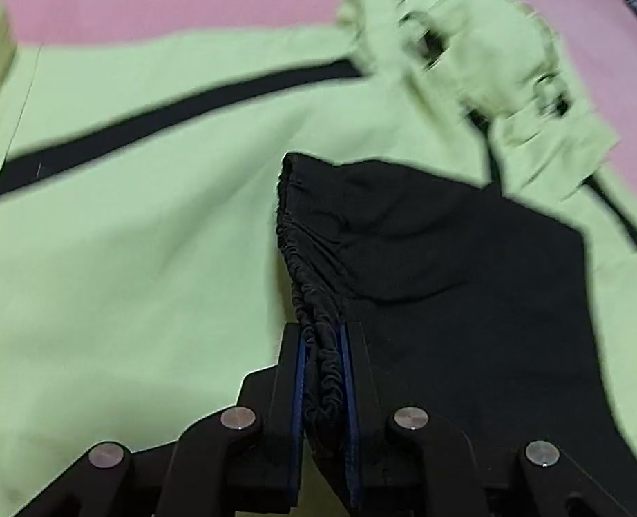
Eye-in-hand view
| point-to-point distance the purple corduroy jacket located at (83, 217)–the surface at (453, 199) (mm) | Purple corduroy jacket not visible |
